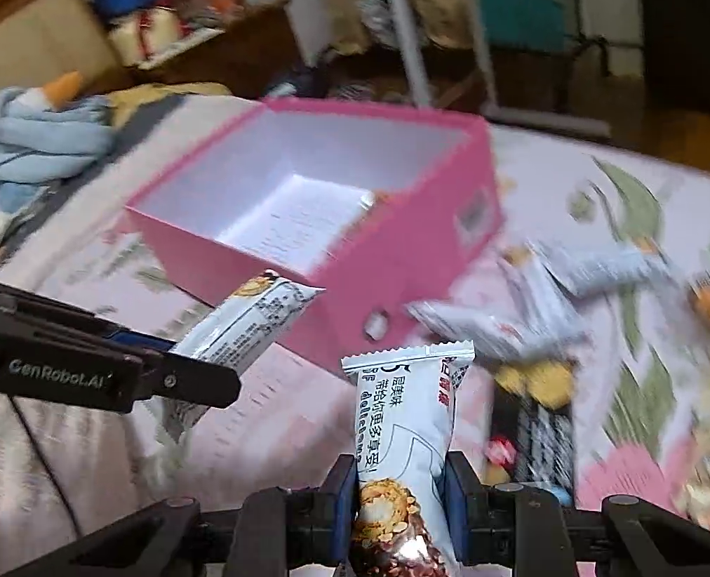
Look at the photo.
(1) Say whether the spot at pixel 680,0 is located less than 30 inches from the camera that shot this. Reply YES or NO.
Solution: NO.
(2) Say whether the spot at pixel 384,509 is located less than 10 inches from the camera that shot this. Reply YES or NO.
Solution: YES.
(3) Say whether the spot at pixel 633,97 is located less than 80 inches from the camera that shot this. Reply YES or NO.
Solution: YES.
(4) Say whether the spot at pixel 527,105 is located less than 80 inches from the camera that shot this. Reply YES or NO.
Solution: YES.
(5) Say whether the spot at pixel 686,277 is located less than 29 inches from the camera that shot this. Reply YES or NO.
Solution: YES.
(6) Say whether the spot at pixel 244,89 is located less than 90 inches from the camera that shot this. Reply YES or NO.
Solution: YES.
